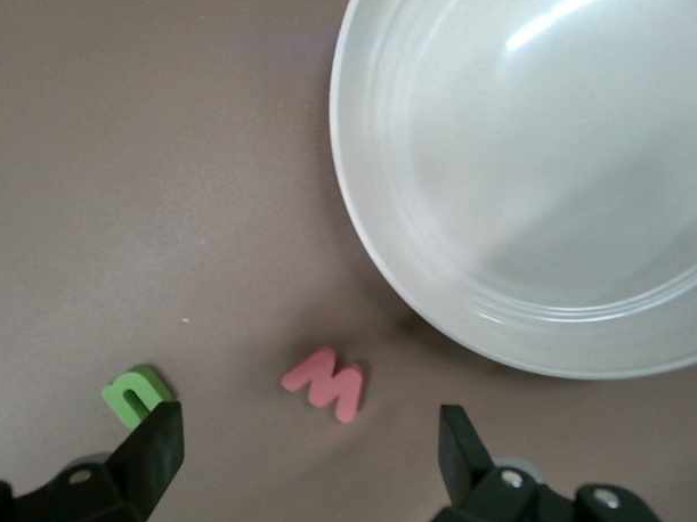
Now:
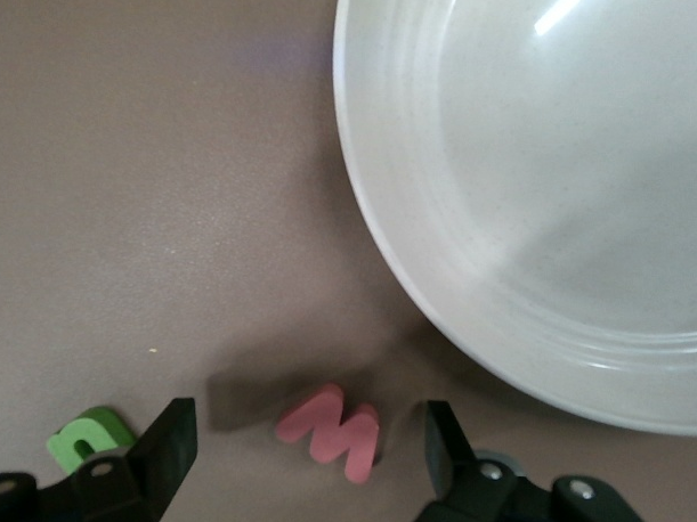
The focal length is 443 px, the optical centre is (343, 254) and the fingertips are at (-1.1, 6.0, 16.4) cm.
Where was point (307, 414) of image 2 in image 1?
[306, 369]
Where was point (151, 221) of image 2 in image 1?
[185, 218]
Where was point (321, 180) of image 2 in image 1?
[318, 188]
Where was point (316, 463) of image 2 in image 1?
[313, 407]
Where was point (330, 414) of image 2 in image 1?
[324, 369]
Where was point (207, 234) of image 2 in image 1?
[229, 229]
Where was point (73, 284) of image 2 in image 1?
[122, 267]
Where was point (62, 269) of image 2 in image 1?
[113, 255]
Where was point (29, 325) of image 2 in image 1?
[86, 300]
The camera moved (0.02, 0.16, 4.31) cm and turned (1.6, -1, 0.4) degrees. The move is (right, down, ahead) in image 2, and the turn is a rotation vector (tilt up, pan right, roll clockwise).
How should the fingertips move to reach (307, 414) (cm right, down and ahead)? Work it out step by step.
Same point in image 1: (306, 369)
Lens distortion: small
Corrected for the turn = (306, 369) rotated by (-1.6, 1, -0.4) degrees = (314, 382)
Parallax in y = 382 - 414 = -32 px
Pixels from centre = 382 - 254 = 128 px
Depth = (focal length * move down - pixels from centre * move ahead) / parallax = (443 * 0.16 - 128 * 4.31) / (-32) = (70.88 - 551.68) / (-32) = -480.8 / (-32) = 15.0 cm
Right of the camera = (x - centre x) * depth / focal length = (307 - 343) * 15.0 / 443 = -1.2 cm
Down from the camera = (y - centre y) * depth / focal length = (414 - 254) * 15.0 / 443 = 5.4 cm
From the fingertips = (right, down, depth) - fingertips = (-1.2, 5.4, 15.0) - (-1.1, 6.0, 16.4) = (-0.1, -0.6, -1.4) cm
Between the fingers? yes
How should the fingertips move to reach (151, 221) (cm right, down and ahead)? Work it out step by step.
Same point in image 1: (185, 218)
Lens distortion: small
Corrected for the turn = (185, 218) rotated by (-1.6, 1, -0.4) degrees = (194, 232)
Parallax in x = 194 - 151 = 43 px
Pixels from centre = 194 - 343 = -149 px
Depth = (focal length * move right - pixels from centre * move ahead) / parallax = (443 * 0.02 - (-149) * 4.31) / 43 = (8.86 - (-642.19)) / 43 = 651.05 / 43 = 15.1 cm
Right of the camera = (x - centre x) * depth / focal length = (151 - 343) * 15.1 / 443 = -6.5 cm
Down from the camera = (y - centre y) * depth / focal length = (221 - 254) * 15.1 / 443 = -1.1 cm
From the fingertips = (right, down, depth) - fingertips = (-6.5, -1.1, 15.1) - (-1.1, 6.0, 16.4) = (-5.4, -7.1, -1.3) cm
Between the fingers? no
